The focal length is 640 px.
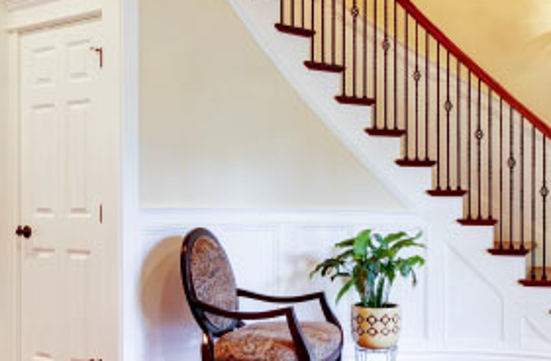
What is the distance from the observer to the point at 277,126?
4.07 meters

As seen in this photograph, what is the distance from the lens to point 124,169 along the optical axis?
339 cm

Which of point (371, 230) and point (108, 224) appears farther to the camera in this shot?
point (371, 230)

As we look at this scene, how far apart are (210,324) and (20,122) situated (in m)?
1.74

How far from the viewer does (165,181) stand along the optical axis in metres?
3.58

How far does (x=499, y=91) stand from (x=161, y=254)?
2.49 meters

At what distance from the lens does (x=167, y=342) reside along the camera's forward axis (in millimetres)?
3601

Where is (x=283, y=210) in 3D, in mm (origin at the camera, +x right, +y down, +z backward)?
(72, 194, -4059)

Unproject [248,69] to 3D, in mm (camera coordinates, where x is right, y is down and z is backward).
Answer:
(-133, -656, -3963)

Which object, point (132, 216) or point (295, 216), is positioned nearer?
point (132, 216)

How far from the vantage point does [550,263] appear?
481cm

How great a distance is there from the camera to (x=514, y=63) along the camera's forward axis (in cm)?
518

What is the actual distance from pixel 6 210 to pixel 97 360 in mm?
1099

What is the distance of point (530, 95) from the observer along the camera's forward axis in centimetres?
508

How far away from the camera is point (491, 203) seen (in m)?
5.04

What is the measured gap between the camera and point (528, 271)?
166 inches

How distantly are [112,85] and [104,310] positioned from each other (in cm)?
114

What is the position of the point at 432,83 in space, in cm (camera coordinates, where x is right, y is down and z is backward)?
(137, -84, -542)

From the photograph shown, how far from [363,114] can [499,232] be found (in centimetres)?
162

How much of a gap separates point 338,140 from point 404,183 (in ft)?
1.79
